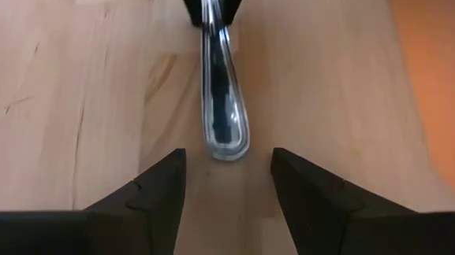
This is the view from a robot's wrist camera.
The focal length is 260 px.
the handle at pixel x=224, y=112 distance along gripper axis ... 13 mm
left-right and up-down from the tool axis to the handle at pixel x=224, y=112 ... left 4 mm, then up 16 mm
